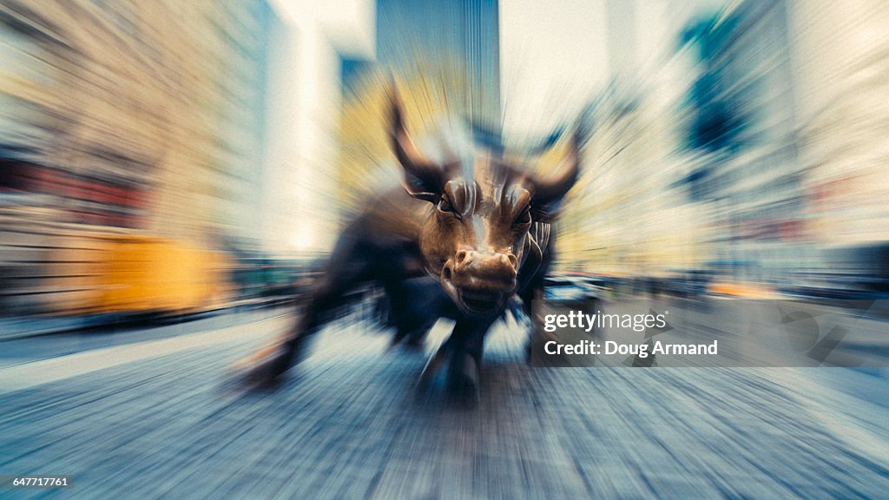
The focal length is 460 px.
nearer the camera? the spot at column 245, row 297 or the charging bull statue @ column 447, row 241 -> The charging bull statue @ column 447, row 241
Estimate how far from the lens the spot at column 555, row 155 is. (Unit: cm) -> About 407.0 cm
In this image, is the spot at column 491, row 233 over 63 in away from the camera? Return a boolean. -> True
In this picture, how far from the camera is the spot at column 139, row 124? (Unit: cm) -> About 425.3 cm
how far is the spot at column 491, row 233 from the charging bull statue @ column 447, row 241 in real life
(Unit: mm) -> About 420 mm
